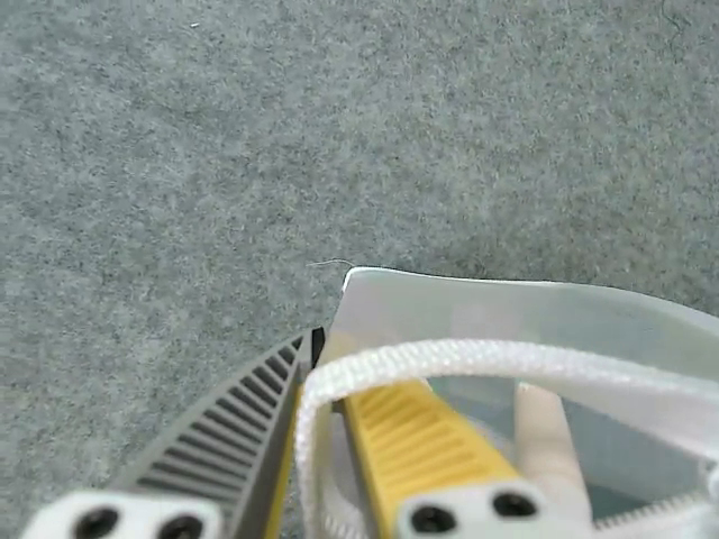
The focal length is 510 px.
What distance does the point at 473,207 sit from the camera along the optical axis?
10.44 inches

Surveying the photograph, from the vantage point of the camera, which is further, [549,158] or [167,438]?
[549,158]

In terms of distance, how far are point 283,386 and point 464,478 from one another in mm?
42

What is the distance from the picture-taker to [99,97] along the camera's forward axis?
236 millimetres

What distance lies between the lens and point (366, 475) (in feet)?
0.29

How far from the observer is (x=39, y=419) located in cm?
23.5

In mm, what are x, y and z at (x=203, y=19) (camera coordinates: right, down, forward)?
(-68, -115, 242)

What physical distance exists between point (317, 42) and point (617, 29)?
0.532 ft

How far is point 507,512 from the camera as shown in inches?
2.94

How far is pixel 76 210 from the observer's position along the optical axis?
0.775 feet

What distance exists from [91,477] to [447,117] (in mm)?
245

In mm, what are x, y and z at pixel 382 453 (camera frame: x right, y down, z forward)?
(6, 33, 89)

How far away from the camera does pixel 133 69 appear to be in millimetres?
238

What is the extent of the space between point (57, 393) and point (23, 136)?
0.12m

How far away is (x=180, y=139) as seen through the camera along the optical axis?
24.2cm

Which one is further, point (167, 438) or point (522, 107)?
point (522, 107)

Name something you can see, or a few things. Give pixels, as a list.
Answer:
- pouch (449,310)
